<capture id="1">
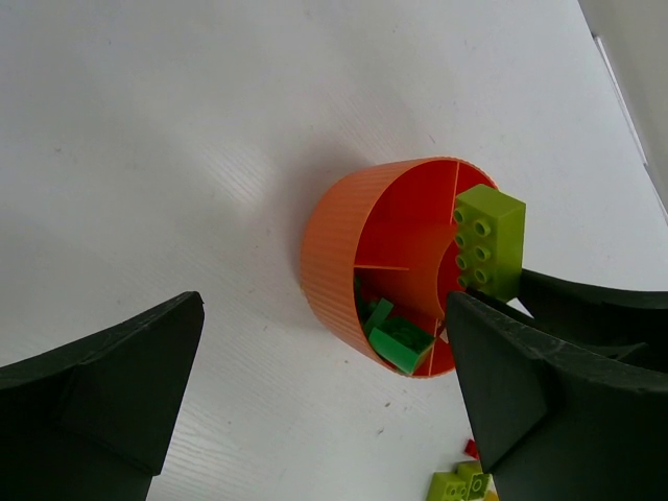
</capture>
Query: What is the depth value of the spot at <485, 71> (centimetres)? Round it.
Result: about 40 cm
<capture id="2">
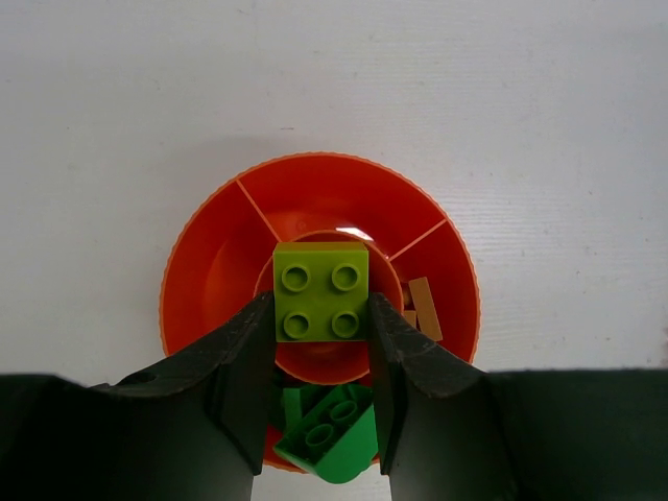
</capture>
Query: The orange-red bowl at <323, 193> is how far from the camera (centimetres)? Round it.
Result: about 23 cm
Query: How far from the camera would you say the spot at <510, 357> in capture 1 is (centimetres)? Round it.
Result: about 10 cm
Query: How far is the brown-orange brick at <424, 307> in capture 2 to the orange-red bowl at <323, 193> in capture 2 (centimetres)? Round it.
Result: about 8 cm
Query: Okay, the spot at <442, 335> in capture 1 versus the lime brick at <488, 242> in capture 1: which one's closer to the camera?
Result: the lime brick at <488, 242> in capture 1
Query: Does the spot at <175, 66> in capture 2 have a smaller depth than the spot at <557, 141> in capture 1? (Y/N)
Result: Y
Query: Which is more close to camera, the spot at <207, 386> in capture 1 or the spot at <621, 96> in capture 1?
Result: the spot at <207, 386> in capture 1
